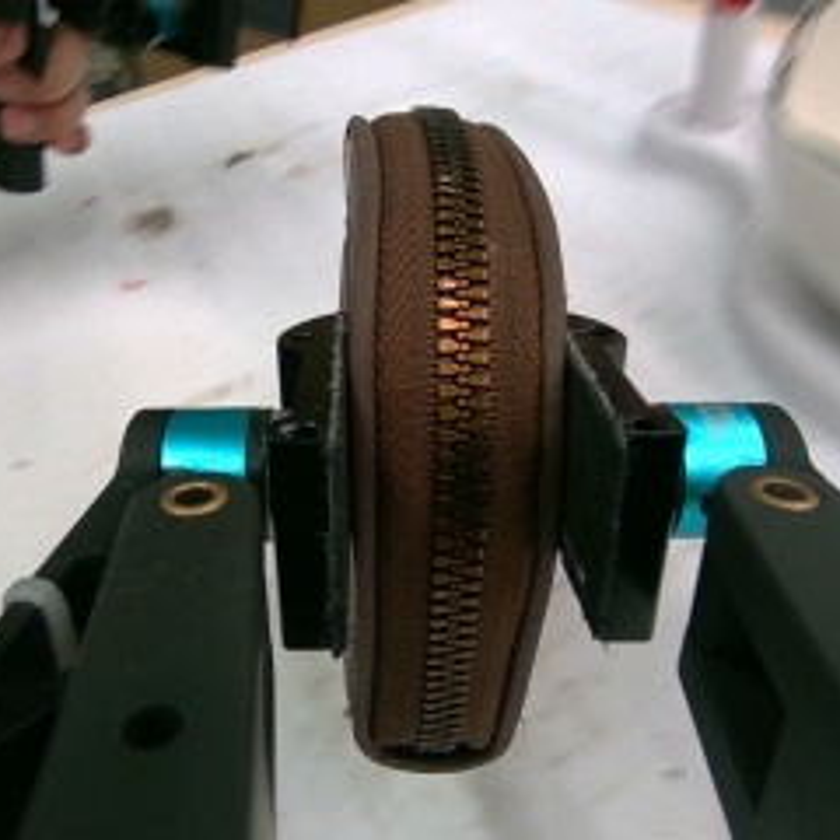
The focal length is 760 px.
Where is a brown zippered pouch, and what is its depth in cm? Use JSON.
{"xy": [453, 288], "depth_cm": 9.3}
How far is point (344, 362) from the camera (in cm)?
9.7
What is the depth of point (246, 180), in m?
0.378
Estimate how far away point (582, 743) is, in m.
0.157
